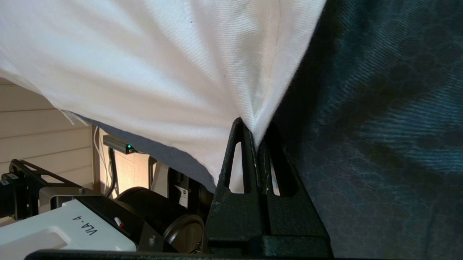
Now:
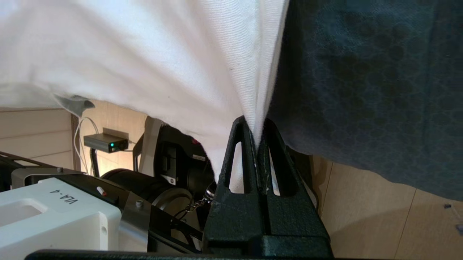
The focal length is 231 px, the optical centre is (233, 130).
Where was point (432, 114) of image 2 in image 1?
out of view
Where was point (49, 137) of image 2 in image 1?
[71, 134]
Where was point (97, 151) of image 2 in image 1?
[115, 150]
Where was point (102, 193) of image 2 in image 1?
[119, 225]
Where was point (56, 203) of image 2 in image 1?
[78, 233]
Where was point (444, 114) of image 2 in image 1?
out of view
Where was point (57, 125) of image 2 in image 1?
[79, 122]
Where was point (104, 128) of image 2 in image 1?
hidden
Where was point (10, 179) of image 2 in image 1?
[38, 195]
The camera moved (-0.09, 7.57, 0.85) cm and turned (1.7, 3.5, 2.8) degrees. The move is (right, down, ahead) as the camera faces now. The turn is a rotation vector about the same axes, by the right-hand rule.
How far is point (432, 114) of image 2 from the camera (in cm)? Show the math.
Same point in image 1: out of view, so can't triangulate
Depth ≈ 10.6 cm
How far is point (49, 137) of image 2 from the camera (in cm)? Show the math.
Same point in image 1: (71, 134)
Lens distortion: small
With the camera's turn undone = (71, 134) rotated by (-1.7, -3.5, -2.8) degrees = (49, 150)
Parallax in y = 150 − 137 = 13 px
Pixels from centre = 150 − 130 = 20 px
Depth = (focal length × move down − pixels from centre × move ahead) / parallax = (231 × 7.57 − 20 × 0.85) / 13 = (1748.67 − 17) / 13 = 1731.67 / 13 = 133.2 cm
